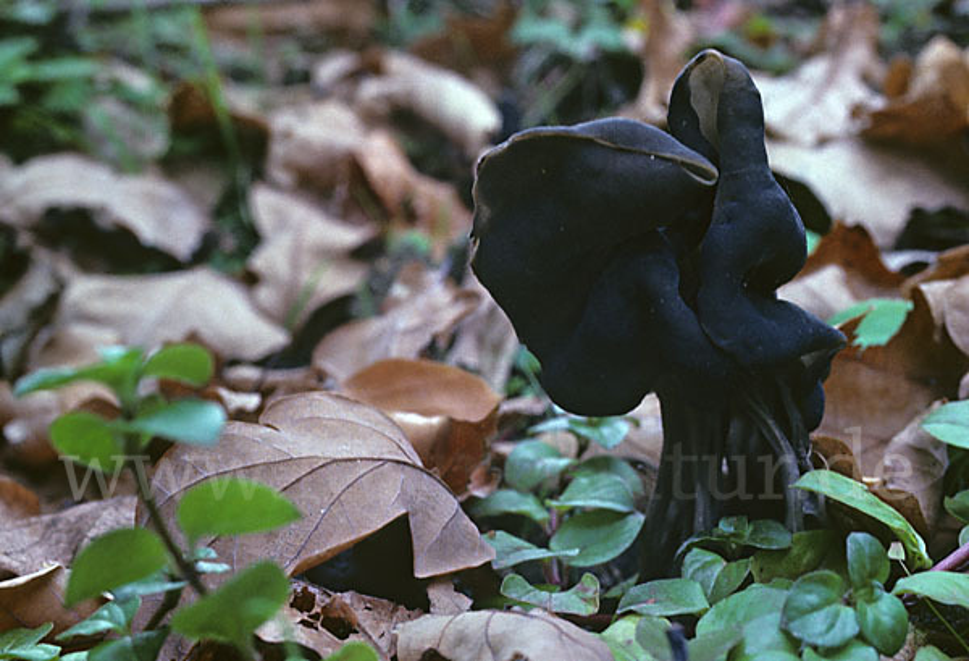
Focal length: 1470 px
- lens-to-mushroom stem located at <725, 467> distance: 30.6 cm
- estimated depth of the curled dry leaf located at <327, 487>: 29.1 cm
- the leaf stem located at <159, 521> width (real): 0.2 cm
